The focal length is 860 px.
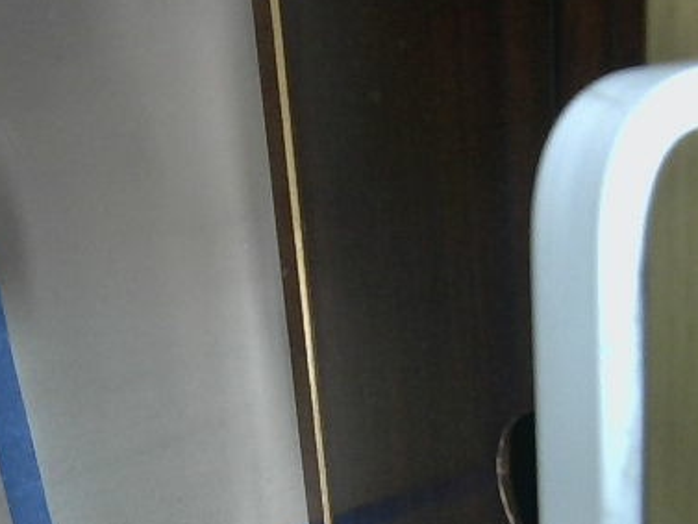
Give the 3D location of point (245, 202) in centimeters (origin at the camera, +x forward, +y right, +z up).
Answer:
(25.4, -3.1, 1.8)

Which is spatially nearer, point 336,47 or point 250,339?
point 336,47

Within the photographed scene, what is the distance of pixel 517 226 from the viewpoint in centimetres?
17.2

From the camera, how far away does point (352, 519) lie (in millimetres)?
256

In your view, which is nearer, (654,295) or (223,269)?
(654,295)

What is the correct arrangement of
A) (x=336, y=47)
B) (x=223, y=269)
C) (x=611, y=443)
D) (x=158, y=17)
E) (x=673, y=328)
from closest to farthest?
(x=611, y=443) < (x=673, y=328) < (x=336, y=47) < (x=158, y=17) < (x=223, y=269)

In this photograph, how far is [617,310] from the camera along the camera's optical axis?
0.112 meters

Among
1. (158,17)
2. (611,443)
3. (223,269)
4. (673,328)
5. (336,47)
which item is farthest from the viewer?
(223,269)

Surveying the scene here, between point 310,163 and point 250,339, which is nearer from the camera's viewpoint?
point 310,163

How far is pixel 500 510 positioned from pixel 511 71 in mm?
98

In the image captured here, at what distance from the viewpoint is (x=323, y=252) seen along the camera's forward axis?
0.780 ft

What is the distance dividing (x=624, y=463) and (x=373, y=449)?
4.98 inches

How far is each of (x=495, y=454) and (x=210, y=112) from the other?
123 mm

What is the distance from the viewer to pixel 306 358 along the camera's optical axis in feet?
0.852

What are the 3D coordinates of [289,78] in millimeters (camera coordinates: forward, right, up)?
(233, -16, 49)

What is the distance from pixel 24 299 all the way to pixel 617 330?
16.3cm

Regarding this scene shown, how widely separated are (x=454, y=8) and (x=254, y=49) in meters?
0.090

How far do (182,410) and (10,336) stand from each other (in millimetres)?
55

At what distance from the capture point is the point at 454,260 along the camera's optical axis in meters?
0.190

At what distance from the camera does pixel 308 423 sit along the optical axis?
267mm

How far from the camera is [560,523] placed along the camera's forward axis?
0.409 ft

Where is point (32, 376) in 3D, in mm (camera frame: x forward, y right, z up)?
(227, -85, -31)

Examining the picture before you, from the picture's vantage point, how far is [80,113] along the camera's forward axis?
0.225 meters
